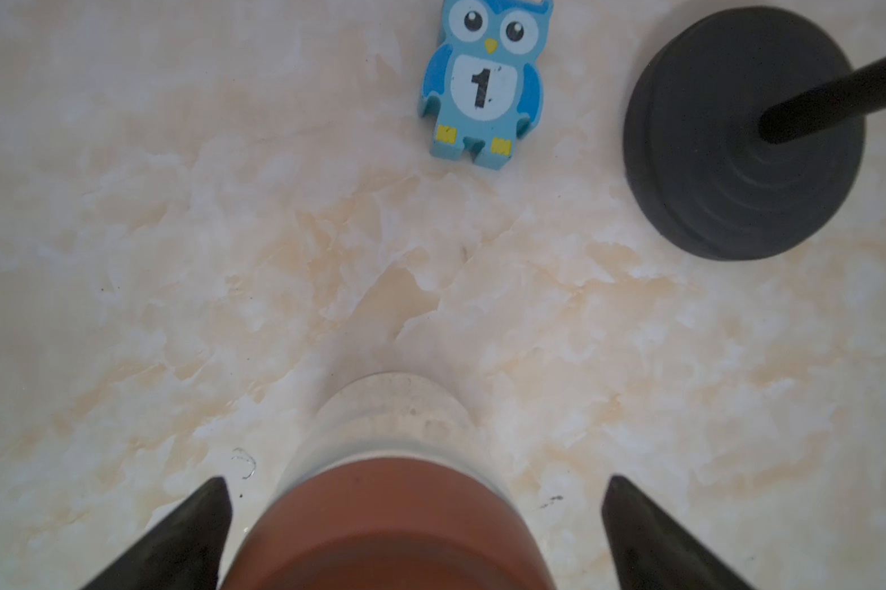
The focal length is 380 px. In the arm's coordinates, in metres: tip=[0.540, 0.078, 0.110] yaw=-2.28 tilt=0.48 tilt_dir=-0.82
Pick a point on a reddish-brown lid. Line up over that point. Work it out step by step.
Reddish-brown lid: pixel (389, 551)
Where the gripper would land: (418, 506)
Error right in the picture ≈ -0.007 m
Error up in the picture ≈ 0.005 m (measured in the arm's xy plane; from this camera angle, the point appears below the landing spot)
Picture right, in the arm's axes = (cos(yaw), sin(yaw)) = (cos(-2.28), sin(-2.28)) = (-0.651, -0.759)
Picture up, in the arm's axes = (-sin(yaw), cos(yaw)) = (0.759, -0.651)
Move = error right × picture right + error up × picture up = -0.007 × (-0.651, -0.759) + 0.005 × (0.759, -0.651) = (0.008, 0.002) m
Goal = tip + move = (0.540, 0.078) + (0.008, 0.002) = (0.548, 0.080) m
Length of the move = √(0.008² + 0.002²) = 0.008 m
Lined up before moving (within 0.02 m)? 0.008 < 0.02, so yes
